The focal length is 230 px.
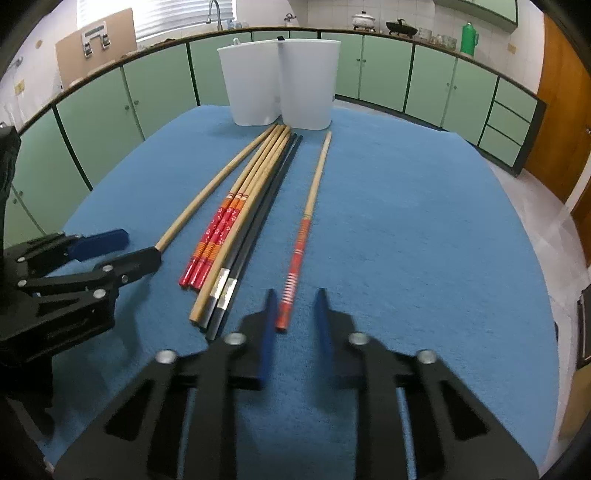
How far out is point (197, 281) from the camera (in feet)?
0.430

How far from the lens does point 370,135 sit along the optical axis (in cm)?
26.3

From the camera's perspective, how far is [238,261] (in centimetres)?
14.0

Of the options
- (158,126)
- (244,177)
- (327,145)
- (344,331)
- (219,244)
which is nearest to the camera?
(344,331)

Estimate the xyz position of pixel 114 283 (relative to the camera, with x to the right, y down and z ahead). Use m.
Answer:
(-0.100, 0.023, 0.093)

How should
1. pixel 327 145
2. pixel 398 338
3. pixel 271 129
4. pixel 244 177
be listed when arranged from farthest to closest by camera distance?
pixel 271 129 > pixel 327 145 > pixel 244 177 > pixel 398 338

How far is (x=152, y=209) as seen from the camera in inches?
7.20

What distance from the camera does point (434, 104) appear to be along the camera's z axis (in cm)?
137.5

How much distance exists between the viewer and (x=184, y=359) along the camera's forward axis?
0.223ft

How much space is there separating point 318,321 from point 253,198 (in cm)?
11.0

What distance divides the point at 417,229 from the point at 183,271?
17.6 centimetres

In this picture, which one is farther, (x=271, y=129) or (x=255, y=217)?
(x=271, y=129)

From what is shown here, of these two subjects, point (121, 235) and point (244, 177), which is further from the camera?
point (244, 177)

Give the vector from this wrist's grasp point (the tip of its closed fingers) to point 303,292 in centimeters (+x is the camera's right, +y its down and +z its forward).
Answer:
(0.3, -0.7, 0.2)

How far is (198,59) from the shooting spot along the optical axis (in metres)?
0.982

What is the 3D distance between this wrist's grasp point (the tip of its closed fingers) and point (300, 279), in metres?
0.015

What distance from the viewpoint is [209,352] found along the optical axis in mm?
68

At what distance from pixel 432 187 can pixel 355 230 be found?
0.111 metres

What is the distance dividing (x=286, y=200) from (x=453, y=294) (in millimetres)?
145

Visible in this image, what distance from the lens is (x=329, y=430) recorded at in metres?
0.081

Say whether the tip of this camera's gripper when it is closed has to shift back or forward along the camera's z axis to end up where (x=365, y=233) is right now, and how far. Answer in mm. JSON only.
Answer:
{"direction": "forward", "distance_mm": 29}

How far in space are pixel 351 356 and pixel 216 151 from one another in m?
0.253

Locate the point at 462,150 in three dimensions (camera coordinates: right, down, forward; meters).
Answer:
(0.260, -0.144, 0.264)

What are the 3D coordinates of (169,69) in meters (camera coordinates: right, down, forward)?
(-0.758, -1.024, 0.891)

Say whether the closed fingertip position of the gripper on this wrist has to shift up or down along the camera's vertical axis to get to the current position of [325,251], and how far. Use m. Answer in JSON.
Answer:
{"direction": "up", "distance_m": 0.030}

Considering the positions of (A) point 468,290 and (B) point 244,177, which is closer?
(A) point 468,290

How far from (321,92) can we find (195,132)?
19.3 cm
